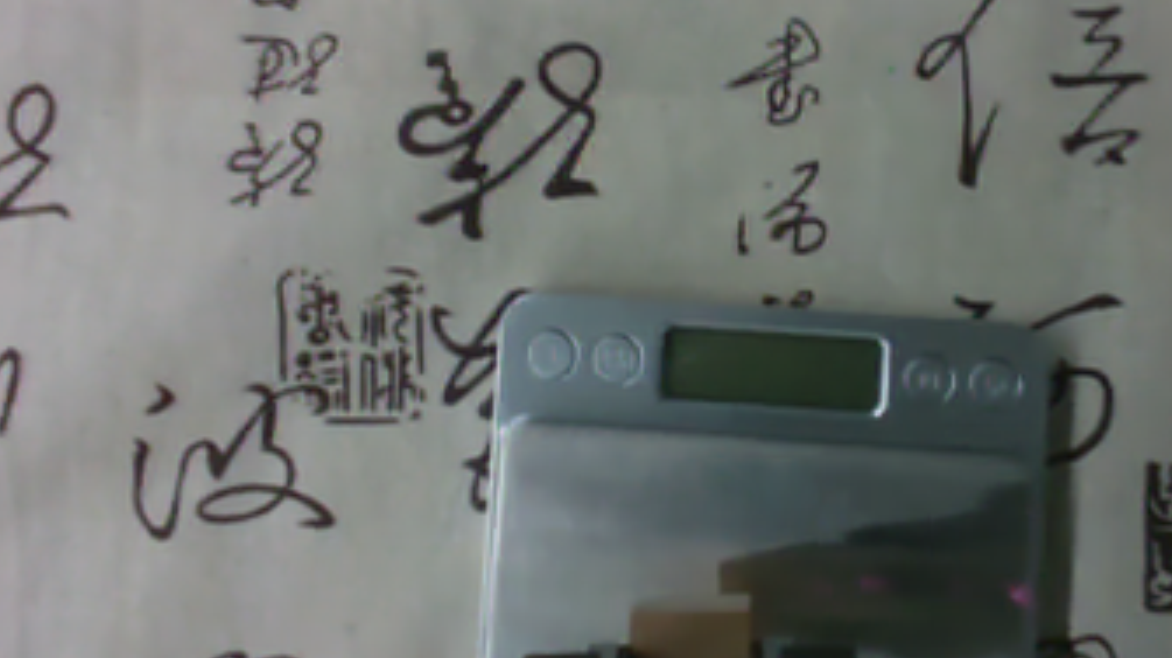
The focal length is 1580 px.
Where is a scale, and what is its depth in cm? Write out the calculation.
Location: (781, 460)
Endpoints: (493, 483), (1045, 519)
Size in pixels = sqrt((1045 - 493)^2 + (519 - 483)^2) = 553 px
Actual size ≈ 10.3 cm
Distance = focal length * actual size / size in pixels = 1580 * 10.3 / 553 = 29.4 cm
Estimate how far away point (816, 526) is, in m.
0.292
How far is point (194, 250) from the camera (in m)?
0.306
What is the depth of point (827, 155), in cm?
30.4
